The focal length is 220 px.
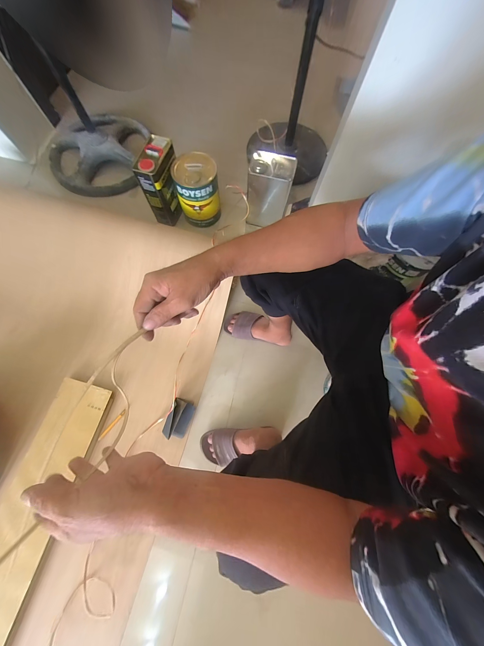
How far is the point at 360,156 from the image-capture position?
23.70 inches

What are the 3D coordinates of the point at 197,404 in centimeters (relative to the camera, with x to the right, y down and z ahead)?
(-15.2, 28.0, 75.7)

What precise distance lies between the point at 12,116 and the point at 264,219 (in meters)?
1.390

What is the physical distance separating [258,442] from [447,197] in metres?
0.631

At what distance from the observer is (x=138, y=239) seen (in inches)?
30.08

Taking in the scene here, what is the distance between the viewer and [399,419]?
0.310 meters

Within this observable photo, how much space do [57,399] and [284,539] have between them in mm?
828

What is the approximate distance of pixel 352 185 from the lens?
692 mm

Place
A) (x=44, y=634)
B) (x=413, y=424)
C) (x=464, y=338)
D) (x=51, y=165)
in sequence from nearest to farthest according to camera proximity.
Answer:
(x=464, y=338) < (x=413, y=424) < (x=44, y=634) < (x=51, y=165)

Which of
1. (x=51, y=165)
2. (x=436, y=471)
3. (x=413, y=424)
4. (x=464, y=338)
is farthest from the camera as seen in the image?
(x=51, y=165)

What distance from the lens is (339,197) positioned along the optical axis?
0.738m

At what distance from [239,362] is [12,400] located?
2.618 feet

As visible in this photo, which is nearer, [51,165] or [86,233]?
[86,233]

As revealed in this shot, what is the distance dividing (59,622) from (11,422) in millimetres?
568

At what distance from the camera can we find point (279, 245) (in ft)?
1.004

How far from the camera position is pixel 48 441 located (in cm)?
68.5

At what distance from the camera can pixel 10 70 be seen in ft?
3.258

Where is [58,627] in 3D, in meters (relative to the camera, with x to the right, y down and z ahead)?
(-0.488, 0.808, 0.589)

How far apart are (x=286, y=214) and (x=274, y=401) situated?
777 mm

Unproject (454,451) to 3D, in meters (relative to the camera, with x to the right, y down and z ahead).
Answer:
(0.216, 0.130, 0.224)

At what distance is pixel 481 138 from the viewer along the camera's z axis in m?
0.192

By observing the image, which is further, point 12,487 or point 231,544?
point 12,487
